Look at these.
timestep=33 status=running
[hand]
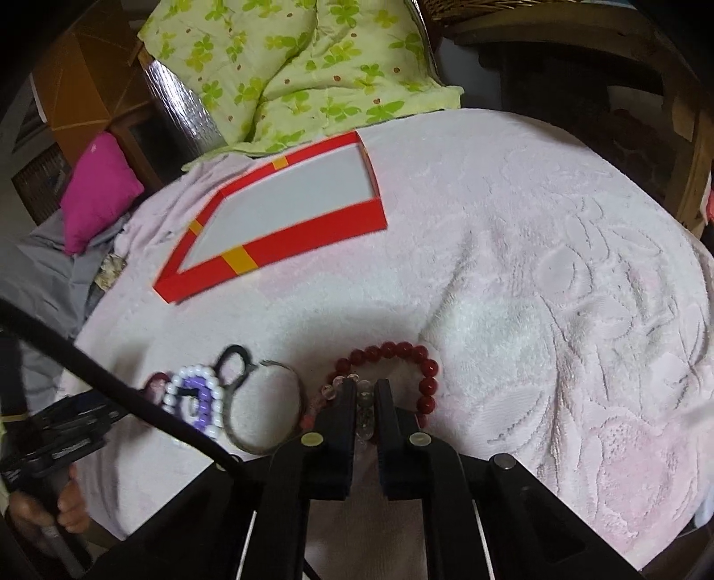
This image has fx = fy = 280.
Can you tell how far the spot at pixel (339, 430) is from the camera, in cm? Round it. 8 cm
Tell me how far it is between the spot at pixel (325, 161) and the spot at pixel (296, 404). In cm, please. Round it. 36 cm
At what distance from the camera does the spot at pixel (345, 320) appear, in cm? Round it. 18 cm
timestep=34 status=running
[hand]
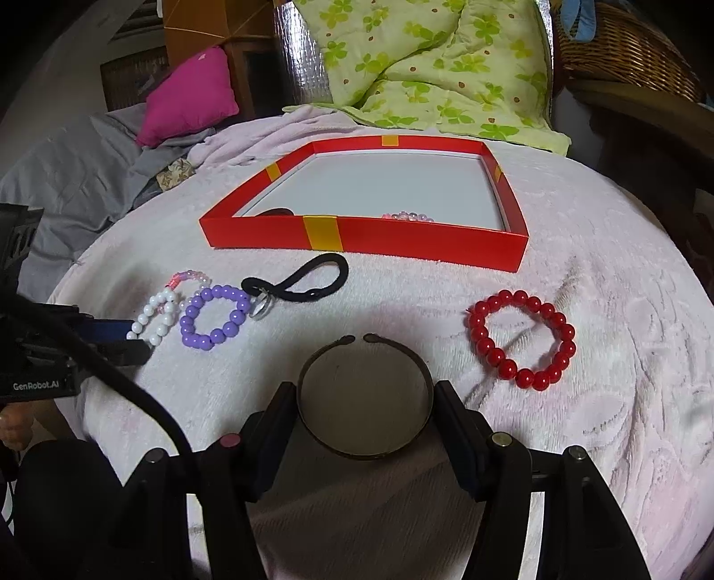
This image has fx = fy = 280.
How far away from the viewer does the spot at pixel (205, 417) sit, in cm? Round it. 12 cm
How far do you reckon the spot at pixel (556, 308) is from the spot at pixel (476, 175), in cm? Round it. 21 cm
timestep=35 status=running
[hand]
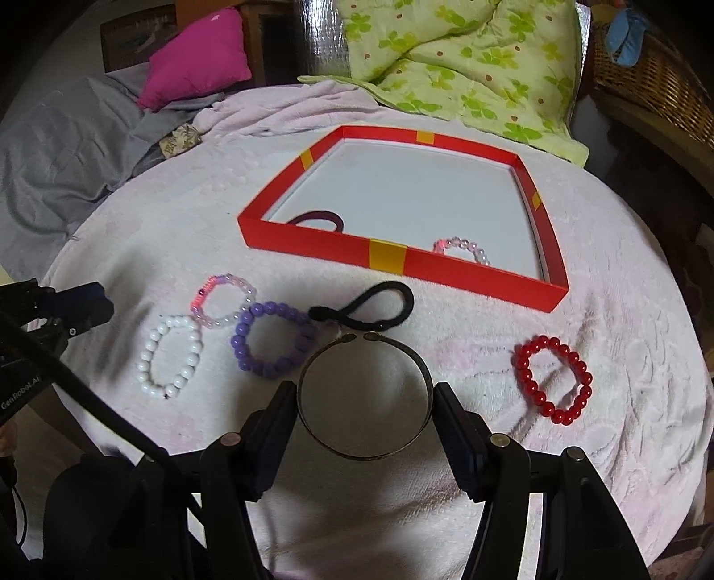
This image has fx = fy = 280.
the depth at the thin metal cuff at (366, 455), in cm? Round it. 10 cm
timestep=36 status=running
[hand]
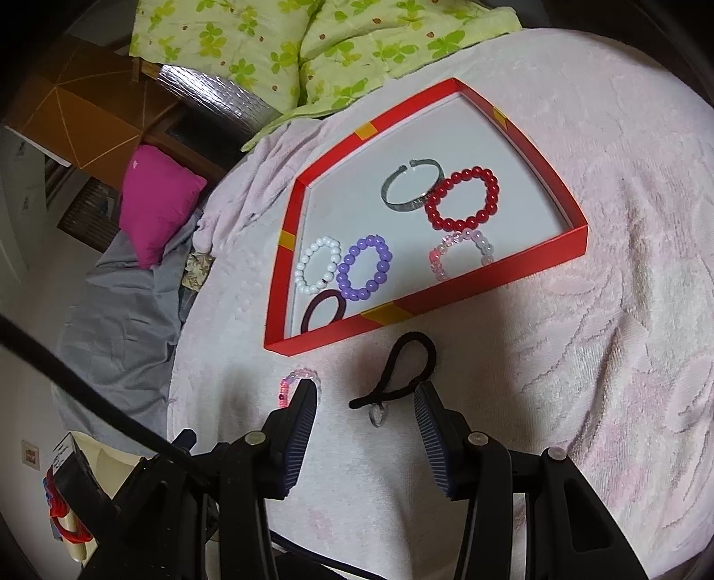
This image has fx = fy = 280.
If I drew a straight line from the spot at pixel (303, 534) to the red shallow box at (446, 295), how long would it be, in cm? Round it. 24 cm
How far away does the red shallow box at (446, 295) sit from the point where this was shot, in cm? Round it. 16 cm
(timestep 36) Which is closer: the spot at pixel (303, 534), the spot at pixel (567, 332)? the spot at pixel (567, 332)
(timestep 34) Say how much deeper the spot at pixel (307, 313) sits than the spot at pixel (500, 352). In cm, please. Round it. 4 cm
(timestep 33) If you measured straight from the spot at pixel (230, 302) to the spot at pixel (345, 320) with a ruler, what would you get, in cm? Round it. 12 cm
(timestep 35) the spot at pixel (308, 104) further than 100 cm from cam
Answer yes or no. no
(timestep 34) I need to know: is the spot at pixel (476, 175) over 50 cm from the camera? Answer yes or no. no
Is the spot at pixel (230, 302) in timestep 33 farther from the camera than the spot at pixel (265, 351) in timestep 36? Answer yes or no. no
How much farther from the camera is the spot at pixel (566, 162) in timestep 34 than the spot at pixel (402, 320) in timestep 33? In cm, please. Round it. 22 cm
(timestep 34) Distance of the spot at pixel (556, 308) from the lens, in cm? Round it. 14 cm
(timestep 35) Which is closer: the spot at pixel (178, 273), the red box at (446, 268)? the red box at (446, 268)
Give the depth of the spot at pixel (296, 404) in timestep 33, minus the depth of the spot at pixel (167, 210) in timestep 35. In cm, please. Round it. -13 cm
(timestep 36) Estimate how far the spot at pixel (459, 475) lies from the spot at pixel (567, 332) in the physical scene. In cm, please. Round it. 11 cm
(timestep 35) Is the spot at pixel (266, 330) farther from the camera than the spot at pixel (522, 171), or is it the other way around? the spot at pixel (522, 171)
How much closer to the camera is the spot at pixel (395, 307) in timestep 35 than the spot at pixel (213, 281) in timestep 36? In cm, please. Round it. 38 cm
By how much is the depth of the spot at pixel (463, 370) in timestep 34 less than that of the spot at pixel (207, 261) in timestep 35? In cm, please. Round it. 10 cm
